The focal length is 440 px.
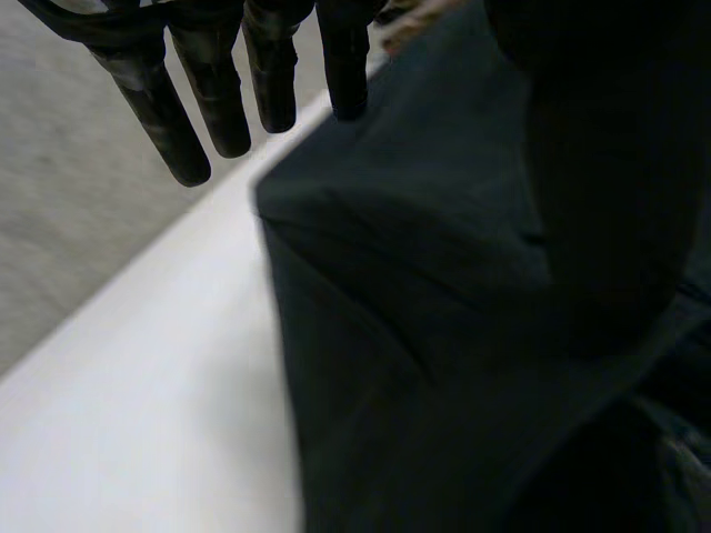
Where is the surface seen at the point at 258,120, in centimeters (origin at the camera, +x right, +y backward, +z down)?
(-16.4, -72.6, -25.0)

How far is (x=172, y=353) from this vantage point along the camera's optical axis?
11.94 inches

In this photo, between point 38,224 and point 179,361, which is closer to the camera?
point 179,361

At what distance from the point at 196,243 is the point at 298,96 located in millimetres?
441

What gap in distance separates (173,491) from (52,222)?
440 mm

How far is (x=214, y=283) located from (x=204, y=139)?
0.38 m

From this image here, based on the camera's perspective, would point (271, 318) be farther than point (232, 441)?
Yes

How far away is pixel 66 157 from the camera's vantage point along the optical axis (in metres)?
0.52

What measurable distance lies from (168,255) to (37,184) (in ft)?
0.56

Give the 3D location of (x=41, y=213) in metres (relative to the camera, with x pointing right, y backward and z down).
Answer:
(-0.365, -0.501, -0.066)

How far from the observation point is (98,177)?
0.55m

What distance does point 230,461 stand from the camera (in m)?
0.20

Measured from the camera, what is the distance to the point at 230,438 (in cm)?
21.2

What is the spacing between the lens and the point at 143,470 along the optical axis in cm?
22.4

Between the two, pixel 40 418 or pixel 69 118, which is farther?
pixel 69 118

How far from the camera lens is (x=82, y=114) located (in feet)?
1.75

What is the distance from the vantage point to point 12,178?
48.1cm

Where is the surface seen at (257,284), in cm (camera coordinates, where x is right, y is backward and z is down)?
(-7.3, -32.2, 1.1)

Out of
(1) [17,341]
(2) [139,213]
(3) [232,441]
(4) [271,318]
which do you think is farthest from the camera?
(2) [139,213]

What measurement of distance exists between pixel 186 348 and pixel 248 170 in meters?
0.41

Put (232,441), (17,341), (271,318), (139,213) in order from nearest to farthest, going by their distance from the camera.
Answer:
(232,441), (271,318), (17,341), (139,213)

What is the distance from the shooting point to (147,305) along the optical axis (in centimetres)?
40.6

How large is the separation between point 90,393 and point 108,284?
0.859ft
